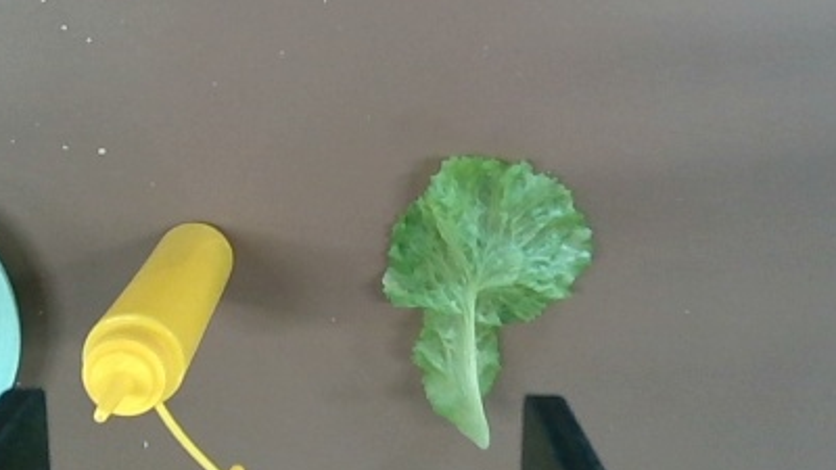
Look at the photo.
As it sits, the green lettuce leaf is 3.7 centimetres tall.
